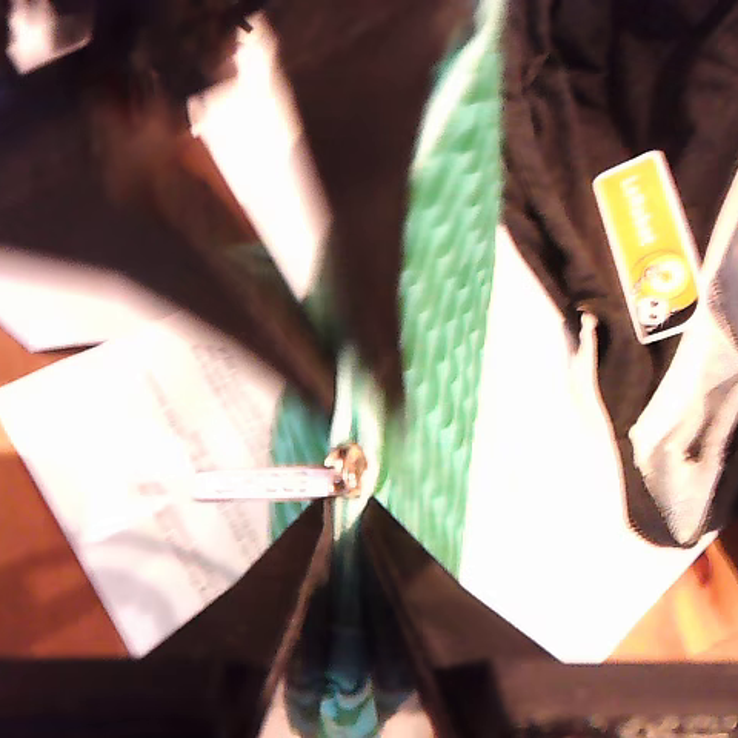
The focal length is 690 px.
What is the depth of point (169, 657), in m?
0.07
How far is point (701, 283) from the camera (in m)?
0.35
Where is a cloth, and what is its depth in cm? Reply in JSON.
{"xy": [601, 94], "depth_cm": 40.9}
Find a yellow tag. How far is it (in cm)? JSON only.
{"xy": [649, 246], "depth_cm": 36.8}
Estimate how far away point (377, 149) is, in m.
0.10
